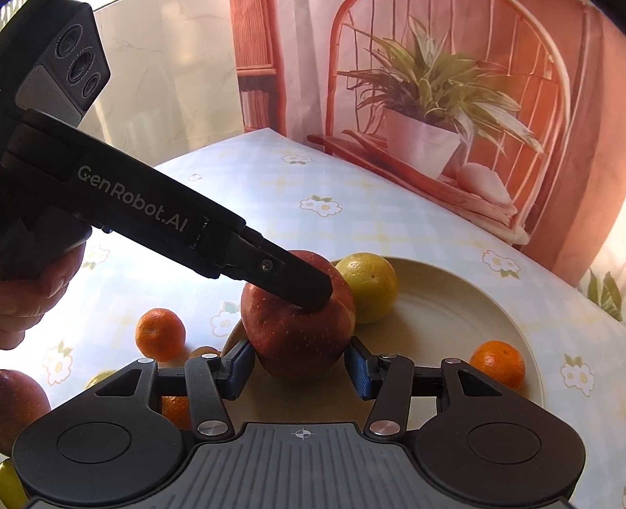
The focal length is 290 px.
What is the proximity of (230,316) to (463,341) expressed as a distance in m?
0.169

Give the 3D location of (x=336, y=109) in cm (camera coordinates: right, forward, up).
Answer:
(6.8, 48.9, 31.2)

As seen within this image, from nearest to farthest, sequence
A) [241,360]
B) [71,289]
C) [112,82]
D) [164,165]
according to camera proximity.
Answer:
[241,360]
[71,289]
[164,165]
[112,82]

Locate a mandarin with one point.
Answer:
(159, 332)

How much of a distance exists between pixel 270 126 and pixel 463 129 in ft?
1.498

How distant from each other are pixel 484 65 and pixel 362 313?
0.354 metres

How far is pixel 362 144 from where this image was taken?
0.492m

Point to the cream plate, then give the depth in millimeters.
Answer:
(462, 313), 183 millimeters

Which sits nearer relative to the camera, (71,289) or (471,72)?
(71,289)

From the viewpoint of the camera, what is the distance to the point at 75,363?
0.584ft

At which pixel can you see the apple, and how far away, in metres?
(289, 332), 0.113 metres

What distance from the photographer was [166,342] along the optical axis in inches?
6.65

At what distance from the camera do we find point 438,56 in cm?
28.3

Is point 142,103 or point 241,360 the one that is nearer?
point 241,360

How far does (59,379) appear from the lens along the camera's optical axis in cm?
16.5

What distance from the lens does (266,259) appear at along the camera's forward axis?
0.105 metres

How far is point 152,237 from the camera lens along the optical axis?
0.229 ft

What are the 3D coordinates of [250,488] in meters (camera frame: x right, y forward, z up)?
(-0.009, 0.041, -0.037)

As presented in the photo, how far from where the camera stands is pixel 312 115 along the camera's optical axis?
53.9cm

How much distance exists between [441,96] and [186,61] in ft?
2.667
